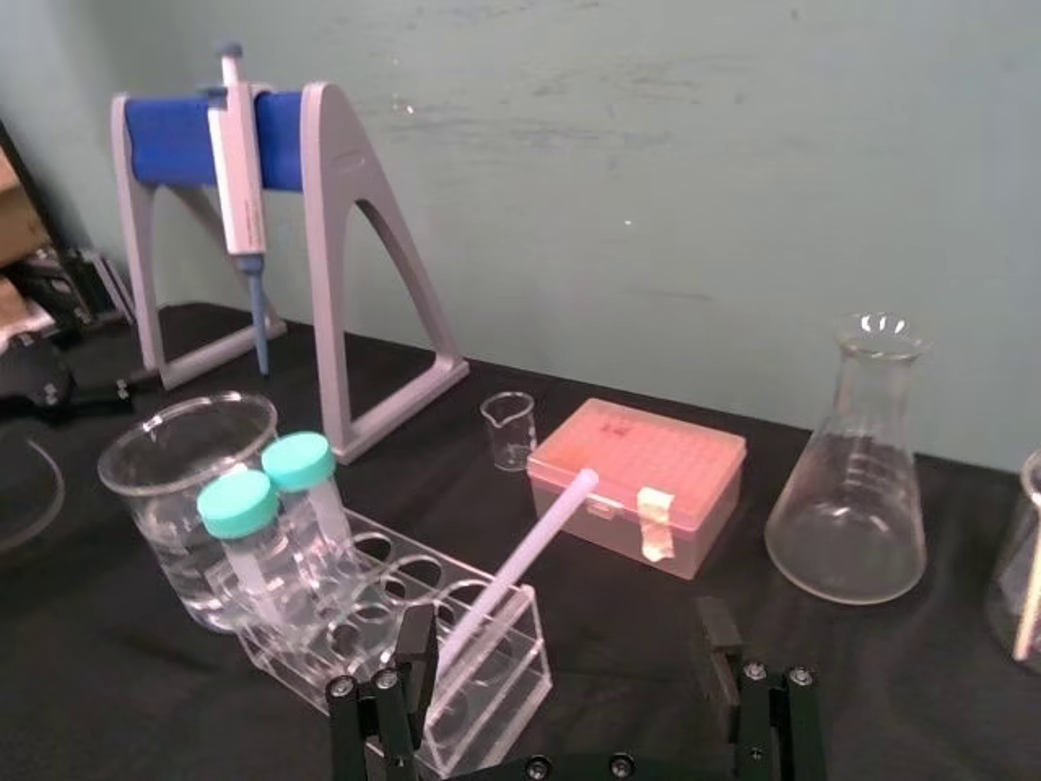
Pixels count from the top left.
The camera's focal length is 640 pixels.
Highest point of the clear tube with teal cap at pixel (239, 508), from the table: 5 inches
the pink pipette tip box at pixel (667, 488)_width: 5 inches
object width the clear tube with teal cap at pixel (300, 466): 1 inch
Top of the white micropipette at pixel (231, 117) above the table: 11 inches
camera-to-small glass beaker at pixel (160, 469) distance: 15 inches
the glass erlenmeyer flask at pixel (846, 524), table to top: 6 inches
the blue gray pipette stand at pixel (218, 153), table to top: 10 inches
